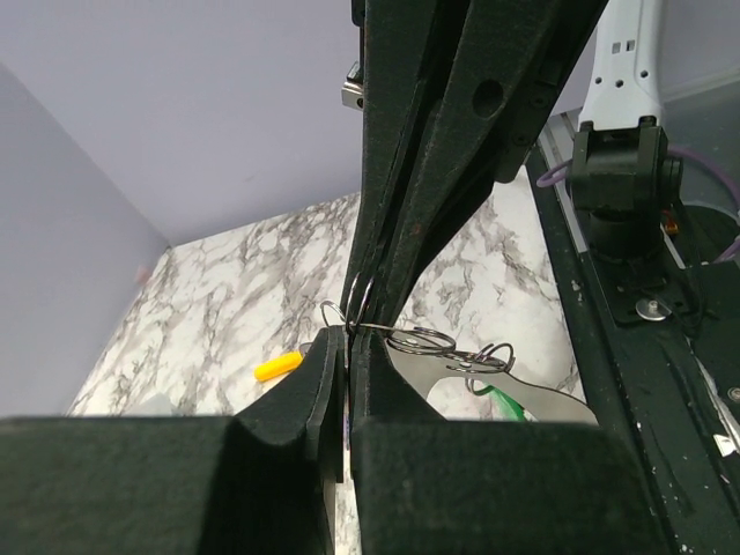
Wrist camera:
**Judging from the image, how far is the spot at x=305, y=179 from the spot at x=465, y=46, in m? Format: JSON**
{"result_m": 0.72}

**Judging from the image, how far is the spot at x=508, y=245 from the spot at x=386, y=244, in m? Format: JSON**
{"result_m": 0.45}

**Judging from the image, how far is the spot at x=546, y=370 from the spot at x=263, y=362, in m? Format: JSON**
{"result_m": 0.34}

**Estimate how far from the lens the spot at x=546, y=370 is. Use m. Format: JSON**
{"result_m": 0.42}

